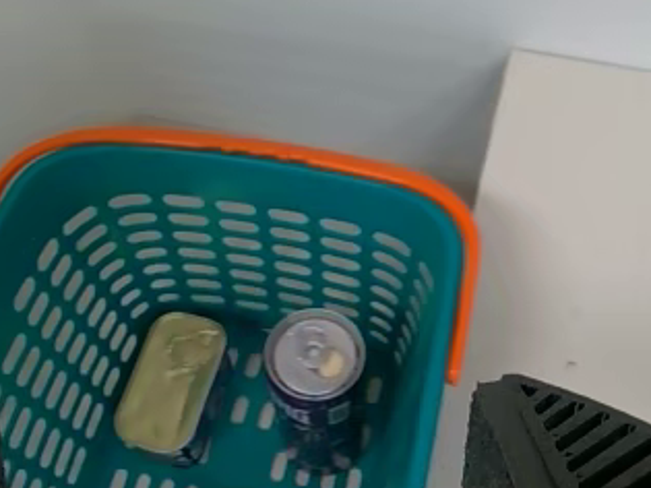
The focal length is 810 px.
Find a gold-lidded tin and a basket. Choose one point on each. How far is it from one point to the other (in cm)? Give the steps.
Gold-lidded tin: at (174, 387), depth ≈ 55.3 cm
Basket: at (125, 224), depth ≈ 53.8 cm
Offset in the image plane ≈ 11.4 cm
Depth offset = 55.3 - 53.8 = 1.5 cm
Total distance = √(offset in the image plane² + depth offset²) = √(11.4² + 1.5²) = 11.5 cm
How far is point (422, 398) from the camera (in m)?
0.38
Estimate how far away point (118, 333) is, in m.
0.58
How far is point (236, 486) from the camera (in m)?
0.57
